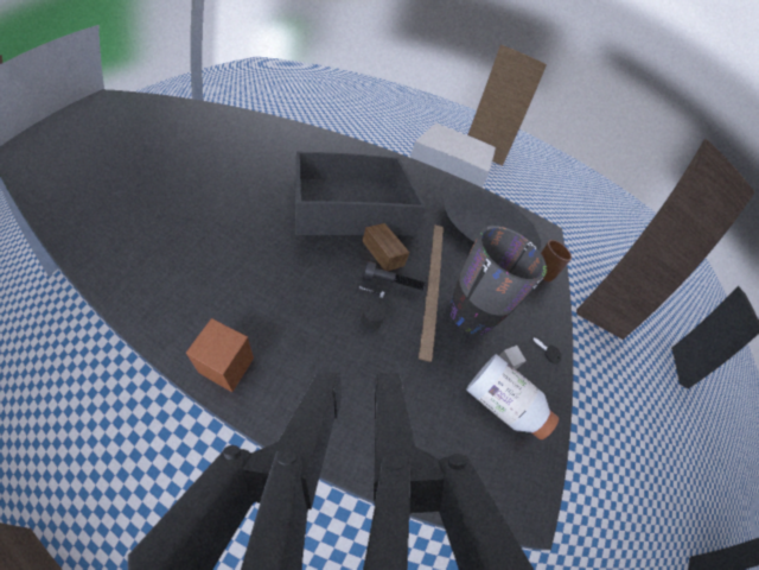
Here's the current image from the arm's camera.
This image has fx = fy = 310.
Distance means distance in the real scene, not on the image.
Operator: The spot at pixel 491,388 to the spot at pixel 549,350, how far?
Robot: About 14.9 cm.
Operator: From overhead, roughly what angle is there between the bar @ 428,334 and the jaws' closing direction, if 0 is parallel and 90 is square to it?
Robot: About 79°.
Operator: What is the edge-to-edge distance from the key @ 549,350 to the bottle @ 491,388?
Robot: About 8.3 cm.
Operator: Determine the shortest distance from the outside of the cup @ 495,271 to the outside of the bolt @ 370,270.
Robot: About 3.6 cm.
